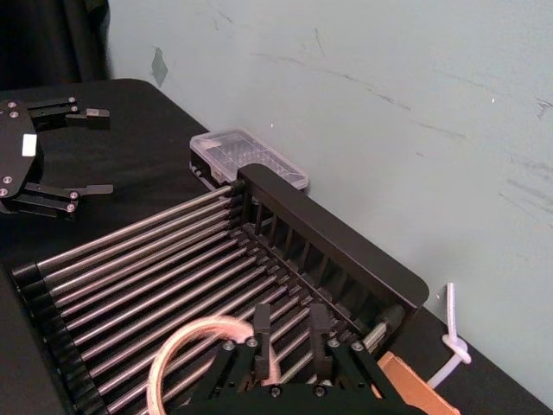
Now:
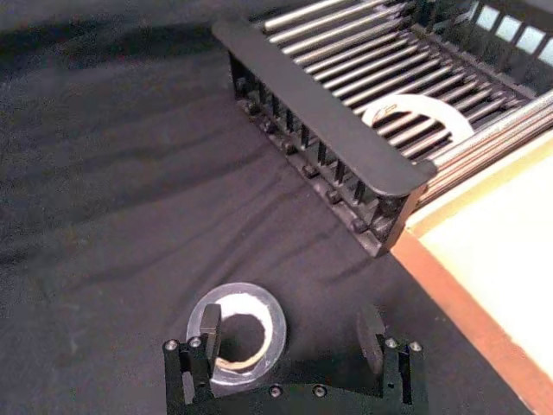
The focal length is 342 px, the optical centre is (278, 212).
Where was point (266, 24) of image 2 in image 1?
[42, 264]
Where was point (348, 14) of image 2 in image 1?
[161, 231]
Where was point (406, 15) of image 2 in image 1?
[235, 217]
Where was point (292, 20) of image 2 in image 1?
[81, 253]
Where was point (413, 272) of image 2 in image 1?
out of view
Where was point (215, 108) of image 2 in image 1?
out of view
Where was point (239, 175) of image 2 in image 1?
out of view
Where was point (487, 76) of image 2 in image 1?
[310, 288]
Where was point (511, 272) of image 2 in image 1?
out of view
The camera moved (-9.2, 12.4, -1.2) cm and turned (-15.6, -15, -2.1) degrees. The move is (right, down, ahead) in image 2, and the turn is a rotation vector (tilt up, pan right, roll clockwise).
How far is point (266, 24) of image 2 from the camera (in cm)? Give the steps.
In image 1: (42, 264)
Lens distortion: small
Without the rotation = (42, 264) rotated by (15.6, 15, 2.1) degrees = (157, 163)
Disparity in y = 163 − 24 = 139 px
Pixels from centre = 163 − 212 = -49 px
Depth = (focal length × move down − pixels from centre × move ahead) / disparity = (342 × 12.4 − (-49) × (-1.2)) / 139 = (4240.8 − 58.8) / 139 = 4182 / 139 = 30.1 cm
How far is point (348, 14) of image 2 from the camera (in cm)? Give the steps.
In image 1: (161, 231)
Lens distortion: small
Without the rotation = (161, 231) rotated by (15.6, 15, 2.1) degrees = (255, 135)
Disparity in y = 135 − 14 = 121 px
Pixels from centre = 135 − 212 = -77 px
Depth = (focal length × move down − pixels from centre × move ahead) / disparity = (342 × 12.4 − (-77) × (-1.2)) / 121 = (4240.8 − 92.4) / 121 = 4148.4 / 121 = 34.3 cm
